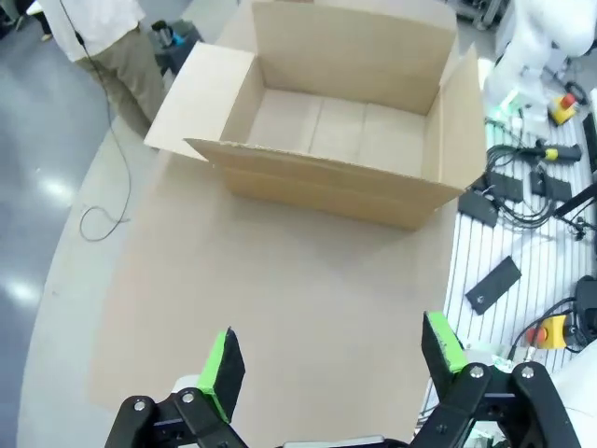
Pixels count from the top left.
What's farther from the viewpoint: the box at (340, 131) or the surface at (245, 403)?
The box at (340, 131)
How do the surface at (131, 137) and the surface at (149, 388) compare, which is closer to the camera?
The surface at (149, 388)
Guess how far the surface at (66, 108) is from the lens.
188.0 centimeters
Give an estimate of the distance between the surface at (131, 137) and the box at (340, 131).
153.7 centimeters
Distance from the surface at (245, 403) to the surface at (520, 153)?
86.8 centimeters
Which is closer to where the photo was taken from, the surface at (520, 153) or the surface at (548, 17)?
The surface at (548, 17)
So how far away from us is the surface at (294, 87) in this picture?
65.2 centimeters
